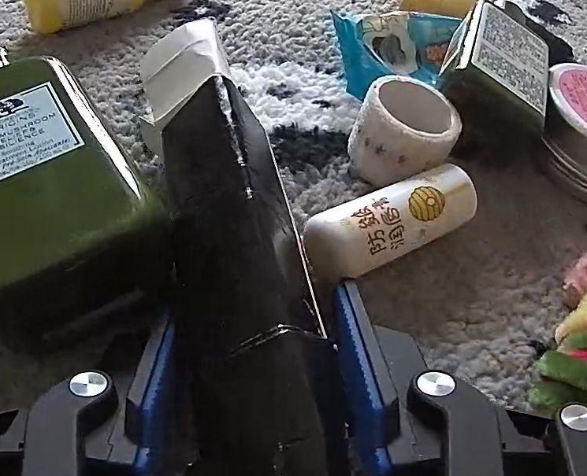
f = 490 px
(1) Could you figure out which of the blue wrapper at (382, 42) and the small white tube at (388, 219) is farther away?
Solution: the blue wrapper
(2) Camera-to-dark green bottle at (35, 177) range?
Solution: 3.8 inches
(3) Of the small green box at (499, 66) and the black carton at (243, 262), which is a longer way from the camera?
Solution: the small green box
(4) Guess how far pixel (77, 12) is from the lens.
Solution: 6.9 inches
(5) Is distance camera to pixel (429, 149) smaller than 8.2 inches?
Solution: yes
